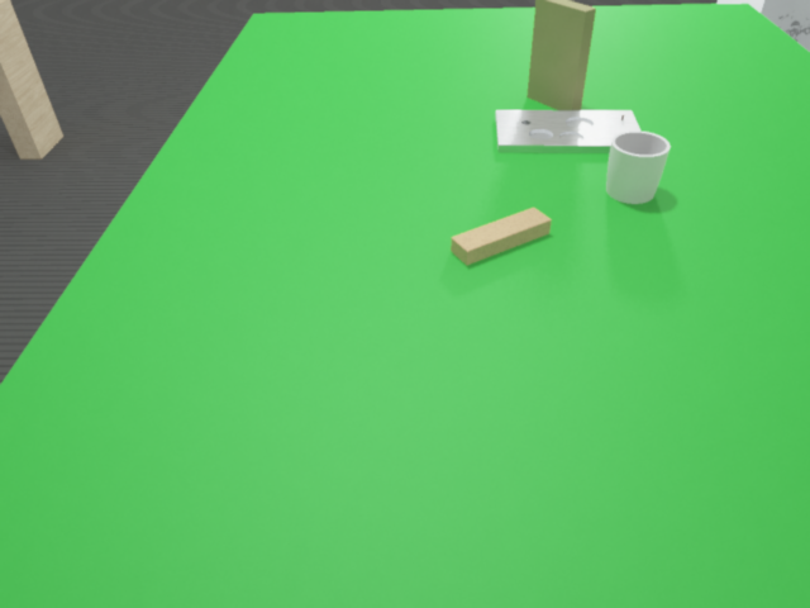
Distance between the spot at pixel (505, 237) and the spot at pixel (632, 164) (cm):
20.0 centimetres
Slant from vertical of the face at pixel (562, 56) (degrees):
0°
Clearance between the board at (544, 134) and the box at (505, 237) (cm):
18.8 centimetres
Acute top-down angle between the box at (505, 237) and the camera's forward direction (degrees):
61°
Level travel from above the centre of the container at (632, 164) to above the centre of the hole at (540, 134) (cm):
18.3 centimetres
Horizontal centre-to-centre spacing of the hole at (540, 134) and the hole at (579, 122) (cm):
7.6 centimetres
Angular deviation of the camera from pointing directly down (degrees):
50°
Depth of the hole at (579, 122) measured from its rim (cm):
0.5 centimetres
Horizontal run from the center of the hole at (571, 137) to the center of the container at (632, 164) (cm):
15.2 centimetres
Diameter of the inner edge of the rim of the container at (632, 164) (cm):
6.5 centimetres
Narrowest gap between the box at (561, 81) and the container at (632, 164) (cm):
21.0 centimetres
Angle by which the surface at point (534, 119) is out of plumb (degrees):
89°
